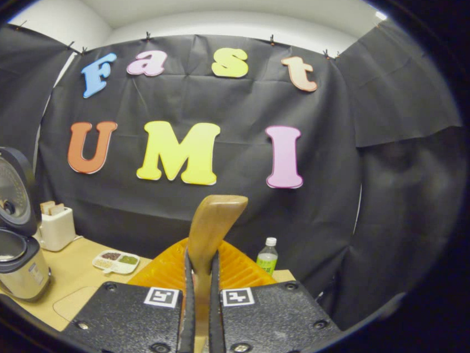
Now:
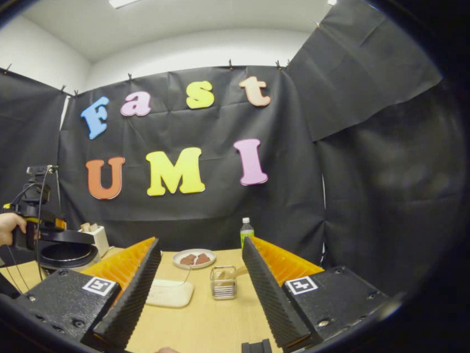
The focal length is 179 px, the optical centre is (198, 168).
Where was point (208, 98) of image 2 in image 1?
[240, 68]
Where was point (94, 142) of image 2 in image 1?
[87, 101]
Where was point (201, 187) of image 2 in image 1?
[211, 179]
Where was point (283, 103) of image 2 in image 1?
[330, 95]
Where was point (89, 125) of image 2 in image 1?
[86, 82]
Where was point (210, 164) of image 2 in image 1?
[229, 150]
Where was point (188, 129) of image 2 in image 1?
[208, 100]
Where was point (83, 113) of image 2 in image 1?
[84, 70]
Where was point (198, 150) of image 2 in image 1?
[215, 128]
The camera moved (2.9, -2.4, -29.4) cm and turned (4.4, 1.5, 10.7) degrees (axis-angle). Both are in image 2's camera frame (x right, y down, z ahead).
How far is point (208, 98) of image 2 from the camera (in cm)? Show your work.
In image 1: (240, 68)
Lens distortion: too large to triangulate
Estimated depth ≈ 111.5 cm
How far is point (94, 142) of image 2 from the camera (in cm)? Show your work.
In image 1: (87, 101)
Lens distortion: too large to triangulate
Estimated depth ≈ 111.0 cm
